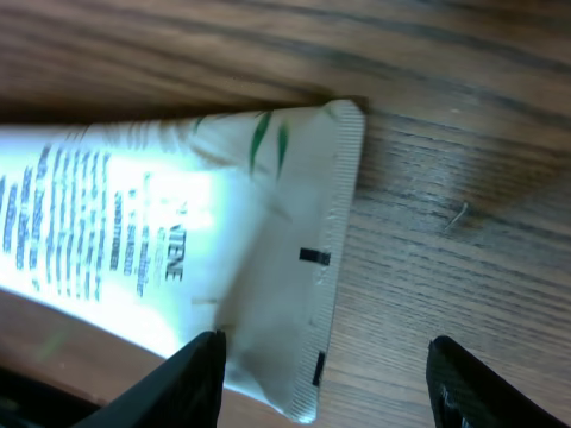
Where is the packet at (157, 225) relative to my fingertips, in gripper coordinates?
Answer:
0.043 m to the left, 0.027 m up, 0.015 m forward
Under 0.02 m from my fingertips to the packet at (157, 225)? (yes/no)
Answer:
no
